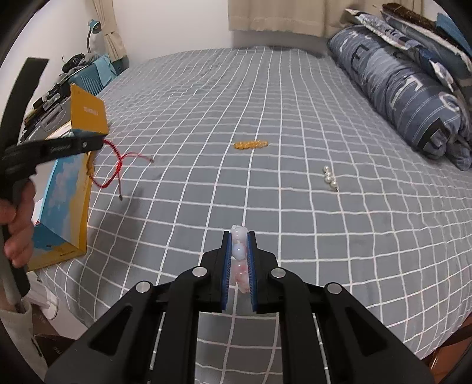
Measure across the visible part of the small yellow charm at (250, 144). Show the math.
Actual size ≈ 6.8 cm
Opposite edges: (233, 146), (268, 143)
Apparent size = √((268 - 233)² + (146 - 143)²) = 35 px
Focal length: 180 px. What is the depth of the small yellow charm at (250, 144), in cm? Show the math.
Depth = focal length · actual size / apparent size = 180 · 6.8 / 35 = 35.0 cm
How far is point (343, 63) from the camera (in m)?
0.63
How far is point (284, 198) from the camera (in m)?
0.27
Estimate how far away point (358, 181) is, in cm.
27.3
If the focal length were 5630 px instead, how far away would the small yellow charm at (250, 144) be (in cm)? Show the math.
Depth = focal length · actual size / apparent size = 5630 · 6.8 / 35 = 1093.8 cm
